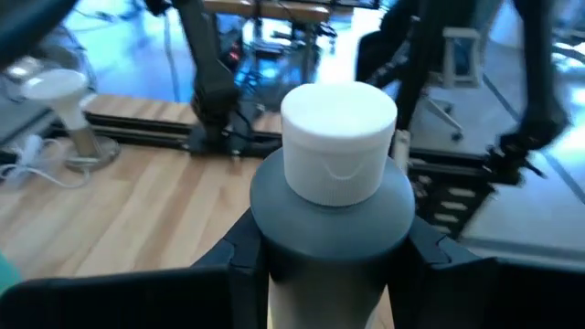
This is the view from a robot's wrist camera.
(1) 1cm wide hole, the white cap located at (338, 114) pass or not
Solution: nope
